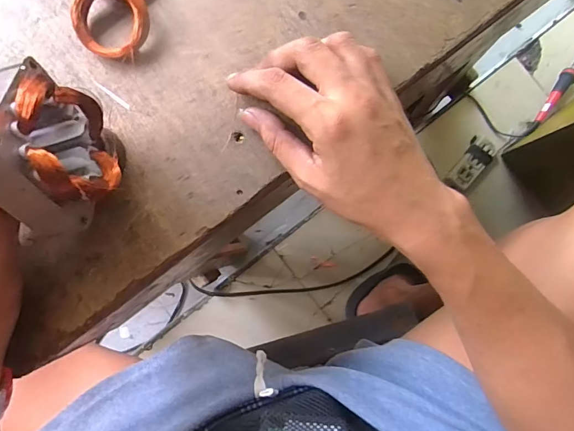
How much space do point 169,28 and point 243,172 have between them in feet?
0.386

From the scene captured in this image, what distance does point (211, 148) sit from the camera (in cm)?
29.1

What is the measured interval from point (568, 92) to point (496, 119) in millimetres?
159

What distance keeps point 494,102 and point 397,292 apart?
46.8cm

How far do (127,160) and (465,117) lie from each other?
0.689 meters

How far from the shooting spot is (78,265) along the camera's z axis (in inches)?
11.53

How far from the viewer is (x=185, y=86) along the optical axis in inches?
11.58

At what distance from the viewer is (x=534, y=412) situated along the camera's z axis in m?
0.252

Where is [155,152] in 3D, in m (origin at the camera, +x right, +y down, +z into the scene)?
(-0.093, -0.045, 0.293)

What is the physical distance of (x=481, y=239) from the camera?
255 millimetres

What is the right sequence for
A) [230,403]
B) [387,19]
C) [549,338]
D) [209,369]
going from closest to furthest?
[549,338] < [387,19] < [230,403] < [209,369]

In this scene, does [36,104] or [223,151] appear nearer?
[36,104]

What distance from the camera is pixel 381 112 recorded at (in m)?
0.239

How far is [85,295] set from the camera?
0.291m

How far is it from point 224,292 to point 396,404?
1.542ft

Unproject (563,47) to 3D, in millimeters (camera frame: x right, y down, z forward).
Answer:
(562, -340, 774)

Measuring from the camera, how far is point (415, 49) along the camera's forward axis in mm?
284

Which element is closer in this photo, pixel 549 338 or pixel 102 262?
pixel 549 338

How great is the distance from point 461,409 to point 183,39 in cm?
38.6

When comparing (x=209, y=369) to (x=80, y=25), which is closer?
(x=80, y=25)

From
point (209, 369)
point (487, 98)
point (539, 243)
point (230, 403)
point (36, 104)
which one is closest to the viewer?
point (36, 104)

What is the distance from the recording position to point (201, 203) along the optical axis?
291 millimetres

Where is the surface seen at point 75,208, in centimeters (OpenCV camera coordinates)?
(-12.1, -0.4, 23.9)
